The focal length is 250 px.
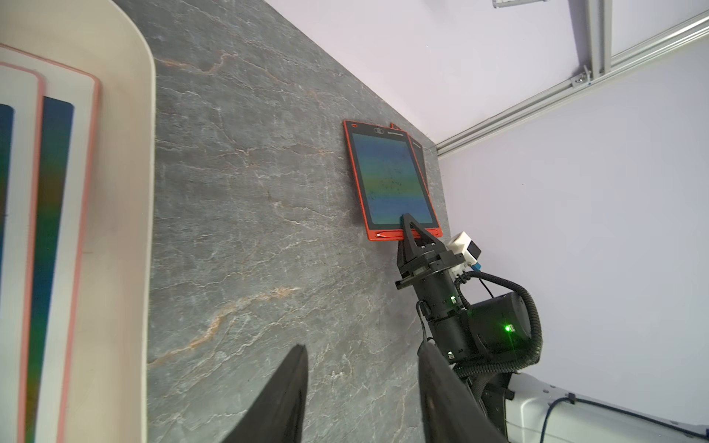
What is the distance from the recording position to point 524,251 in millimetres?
647

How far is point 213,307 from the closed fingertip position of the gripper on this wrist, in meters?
0.201

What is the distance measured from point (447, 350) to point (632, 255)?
517 millimetres

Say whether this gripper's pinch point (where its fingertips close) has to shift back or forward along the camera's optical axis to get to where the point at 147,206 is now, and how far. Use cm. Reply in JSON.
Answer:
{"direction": "forward", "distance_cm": 6.1}

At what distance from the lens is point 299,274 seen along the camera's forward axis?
31.5 centimetres

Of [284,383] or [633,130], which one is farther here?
[633,130]

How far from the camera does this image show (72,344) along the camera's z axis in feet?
0.558

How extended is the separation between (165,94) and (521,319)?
429mm

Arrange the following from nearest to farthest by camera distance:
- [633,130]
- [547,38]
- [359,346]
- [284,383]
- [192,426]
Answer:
[284,383] < [192,426] < [359,346] < [547,38] < [633,130]

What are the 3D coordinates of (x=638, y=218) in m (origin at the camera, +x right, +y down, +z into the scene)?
(0.588, 0.000, 0.520)

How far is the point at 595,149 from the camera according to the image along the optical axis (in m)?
0.579

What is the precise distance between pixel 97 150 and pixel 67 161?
25mm

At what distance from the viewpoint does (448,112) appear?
687 millimetres

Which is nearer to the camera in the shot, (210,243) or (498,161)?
(210,243)

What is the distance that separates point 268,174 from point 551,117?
0.724 m

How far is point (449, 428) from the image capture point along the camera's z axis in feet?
0.213

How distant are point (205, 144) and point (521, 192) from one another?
0.727 m

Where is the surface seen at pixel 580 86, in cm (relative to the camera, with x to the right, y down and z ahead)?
(53.3, -29.5, 59.3)

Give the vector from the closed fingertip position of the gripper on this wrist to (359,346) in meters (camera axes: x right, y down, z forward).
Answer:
(0.002, 0.122, 0.264)

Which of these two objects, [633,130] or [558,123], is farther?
[558,123]

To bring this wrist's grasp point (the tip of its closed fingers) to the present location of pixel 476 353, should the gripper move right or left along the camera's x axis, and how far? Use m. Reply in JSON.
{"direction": "right", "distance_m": 0.140}

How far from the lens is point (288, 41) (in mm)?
399

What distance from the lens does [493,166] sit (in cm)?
72.5

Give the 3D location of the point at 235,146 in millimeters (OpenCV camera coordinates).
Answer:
(-143, -79, 292)

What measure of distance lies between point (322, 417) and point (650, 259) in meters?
0.682

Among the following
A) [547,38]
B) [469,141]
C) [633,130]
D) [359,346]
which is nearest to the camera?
[359,346]

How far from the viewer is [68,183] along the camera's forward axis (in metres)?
0.179
